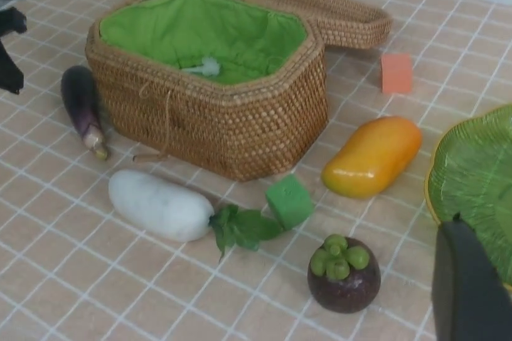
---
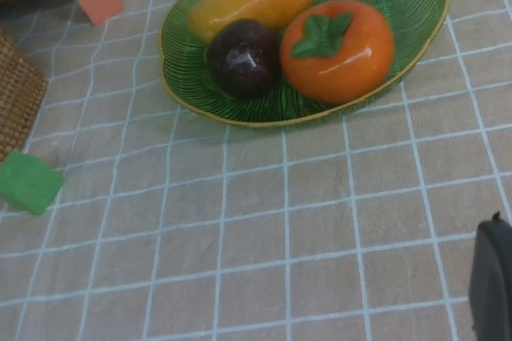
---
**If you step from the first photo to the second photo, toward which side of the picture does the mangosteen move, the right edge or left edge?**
left edge

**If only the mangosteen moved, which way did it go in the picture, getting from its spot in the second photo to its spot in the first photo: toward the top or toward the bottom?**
toward the bottom

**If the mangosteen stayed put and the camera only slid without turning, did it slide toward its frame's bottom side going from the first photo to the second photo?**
yes

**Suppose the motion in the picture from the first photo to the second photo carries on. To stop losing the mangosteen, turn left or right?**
left

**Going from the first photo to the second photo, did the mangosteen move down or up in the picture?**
up

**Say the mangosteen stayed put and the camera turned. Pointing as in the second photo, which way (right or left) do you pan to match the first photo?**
left

